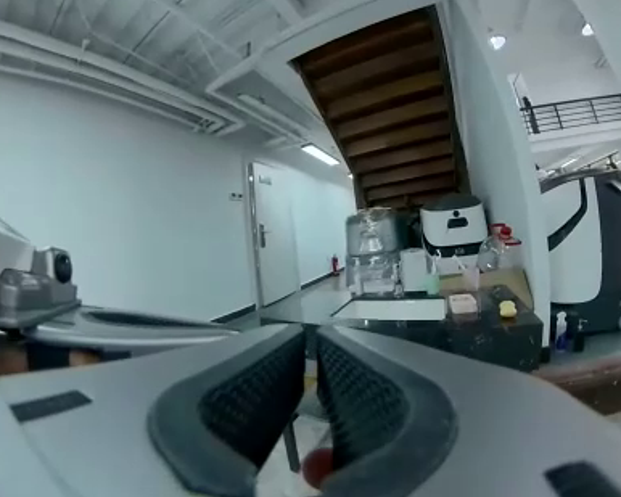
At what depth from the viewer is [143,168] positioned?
201.2 centimetres

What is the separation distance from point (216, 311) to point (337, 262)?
2.828m

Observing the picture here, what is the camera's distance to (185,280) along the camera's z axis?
2.403m

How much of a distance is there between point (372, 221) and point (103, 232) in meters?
2.425

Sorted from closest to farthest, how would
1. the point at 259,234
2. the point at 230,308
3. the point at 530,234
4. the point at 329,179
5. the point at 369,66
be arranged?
the point at 530,234 → the point at 369,66 → the point at 230,308 → the point at 259,234 → the point at 329,179

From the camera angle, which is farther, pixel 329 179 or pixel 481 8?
pixel 329 179

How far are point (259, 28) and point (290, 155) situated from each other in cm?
254.7

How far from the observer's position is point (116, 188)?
5.928 ft

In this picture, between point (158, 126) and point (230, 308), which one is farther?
point (230, 308)

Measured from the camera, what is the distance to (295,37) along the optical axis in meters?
1.384

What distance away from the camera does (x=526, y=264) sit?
1122 mm

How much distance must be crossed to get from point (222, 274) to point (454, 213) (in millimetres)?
2512

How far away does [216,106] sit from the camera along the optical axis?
2192 millimetres

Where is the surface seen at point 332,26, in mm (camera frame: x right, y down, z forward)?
(158, -1573, 1293)

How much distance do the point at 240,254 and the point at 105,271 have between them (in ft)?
5.190

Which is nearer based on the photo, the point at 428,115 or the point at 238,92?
the point at 428,115

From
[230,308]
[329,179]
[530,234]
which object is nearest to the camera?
[530,234]

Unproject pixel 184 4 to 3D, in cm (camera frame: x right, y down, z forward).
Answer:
(-92.6, -169.7, 107.5)

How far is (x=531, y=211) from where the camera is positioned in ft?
3.349

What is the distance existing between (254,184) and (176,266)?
156.0cm

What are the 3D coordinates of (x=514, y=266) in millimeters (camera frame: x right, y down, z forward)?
(1226, 149, 1228)

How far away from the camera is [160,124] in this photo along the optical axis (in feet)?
6.930

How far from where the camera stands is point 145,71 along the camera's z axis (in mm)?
1675
